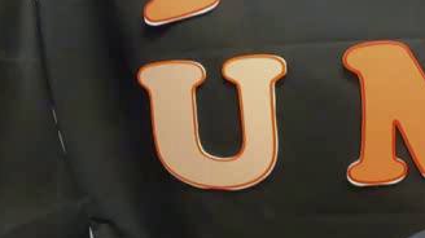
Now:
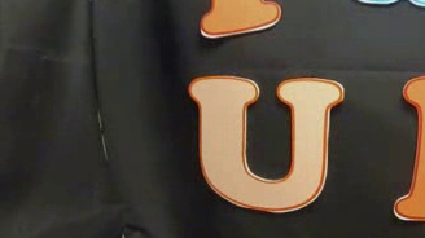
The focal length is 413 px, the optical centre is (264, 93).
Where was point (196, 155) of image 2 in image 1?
[151, 141]
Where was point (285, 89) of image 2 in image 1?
[230, 68]
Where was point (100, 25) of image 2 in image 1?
[47, 22]
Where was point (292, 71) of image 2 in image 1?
[235, 50]
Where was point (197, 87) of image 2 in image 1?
[145, 74]
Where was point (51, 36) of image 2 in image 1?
[1, 36]
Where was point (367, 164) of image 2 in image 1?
[316, 134]
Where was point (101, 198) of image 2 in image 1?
[65, 192]
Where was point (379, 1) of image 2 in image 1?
out of view
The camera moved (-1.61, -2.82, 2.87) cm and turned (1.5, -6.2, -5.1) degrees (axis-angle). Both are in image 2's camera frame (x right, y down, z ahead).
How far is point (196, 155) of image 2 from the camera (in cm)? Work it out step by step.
In image 1: (151, 141)
Lens distortion: too large to triangulate
Depth ≈ 86.8 cm
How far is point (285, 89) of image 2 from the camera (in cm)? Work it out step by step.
In image 1: (230, 68)
Lens distortion: too large to triangulate
Depth ≈ 78.3 cm
